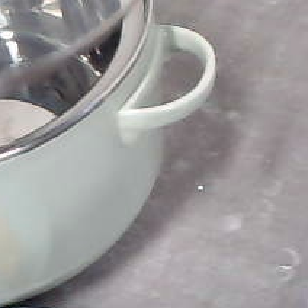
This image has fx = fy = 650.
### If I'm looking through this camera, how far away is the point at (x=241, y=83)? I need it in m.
0.497 m

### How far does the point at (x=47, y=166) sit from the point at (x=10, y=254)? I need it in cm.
5.6 cm

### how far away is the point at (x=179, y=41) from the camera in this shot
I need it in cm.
35.5 cm

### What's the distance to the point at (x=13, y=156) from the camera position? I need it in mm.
284 mm

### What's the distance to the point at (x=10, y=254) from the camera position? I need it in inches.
12.7 in

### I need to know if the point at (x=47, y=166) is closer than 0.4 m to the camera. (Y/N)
Y

